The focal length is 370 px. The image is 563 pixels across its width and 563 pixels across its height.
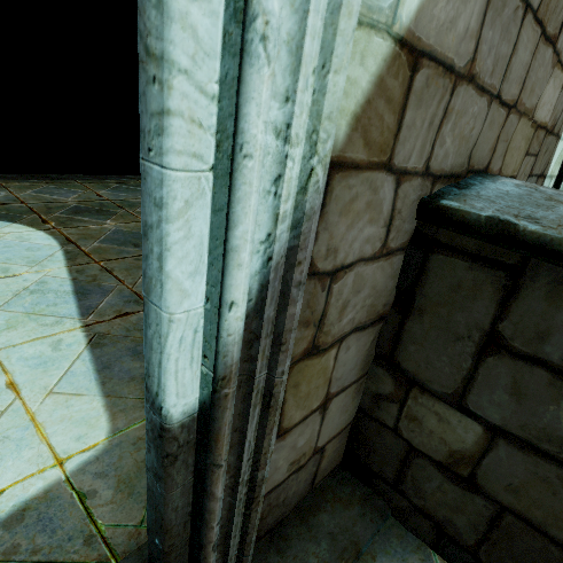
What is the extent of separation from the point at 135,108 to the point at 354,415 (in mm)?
7282

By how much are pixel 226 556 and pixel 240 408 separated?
0.76 meters

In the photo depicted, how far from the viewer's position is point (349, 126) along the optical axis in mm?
950

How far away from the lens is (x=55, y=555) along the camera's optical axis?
5.16 feet

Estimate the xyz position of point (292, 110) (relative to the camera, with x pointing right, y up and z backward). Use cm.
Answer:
(3, 35, -77)

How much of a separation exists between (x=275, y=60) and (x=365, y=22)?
1.03 feet

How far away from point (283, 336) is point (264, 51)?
653mm

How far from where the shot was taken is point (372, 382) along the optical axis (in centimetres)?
182

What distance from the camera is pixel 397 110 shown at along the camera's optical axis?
3.59ft

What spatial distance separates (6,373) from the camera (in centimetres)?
251

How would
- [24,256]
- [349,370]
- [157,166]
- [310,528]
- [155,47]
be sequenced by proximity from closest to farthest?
1. [155,47]
2. [157,166]
3. [349,370]
4. [310,528]
5. [24,256]

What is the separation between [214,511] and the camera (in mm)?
1216

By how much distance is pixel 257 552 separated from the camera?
63.8 inches

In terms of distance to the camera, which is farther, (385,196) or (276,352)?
(385,196)

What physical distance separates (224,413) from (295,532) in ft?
3.63

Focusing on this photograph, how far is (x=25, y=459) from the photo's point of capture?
1.96 meters

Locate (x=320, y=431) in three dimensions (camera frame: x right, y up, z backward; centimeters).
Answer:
(18, -70, -165)

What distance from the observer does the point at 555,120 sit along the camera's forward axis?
2.66m

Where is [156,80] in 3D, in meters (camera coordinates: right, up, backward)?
(-0.24, 0.39, -0.76)

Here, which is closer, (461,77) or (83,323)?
(461,77)

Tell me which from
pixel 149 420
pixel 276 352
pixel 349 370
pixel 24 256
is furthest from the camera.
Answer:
pixel 24 256

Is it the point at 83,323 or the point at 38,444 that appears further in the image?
the point at 83,323

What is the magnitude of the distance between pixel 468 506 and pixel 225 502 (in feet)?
3.65
